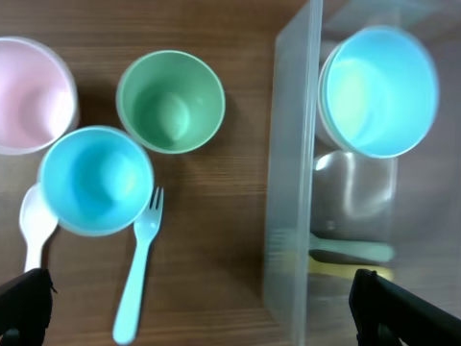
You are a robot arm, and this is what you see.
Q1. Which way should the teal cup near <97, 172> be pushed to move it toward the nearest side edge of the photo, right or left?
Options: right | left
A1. left

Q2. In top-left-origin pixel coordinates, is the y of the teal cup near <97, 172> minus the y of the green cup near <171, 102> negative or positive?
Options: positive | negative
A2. positive

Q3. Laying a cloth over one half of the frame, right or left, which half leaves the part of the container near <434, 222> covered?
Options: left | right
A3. right

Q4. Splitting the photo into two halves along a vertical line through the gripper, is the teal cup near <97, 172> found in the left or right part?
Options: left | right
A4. left

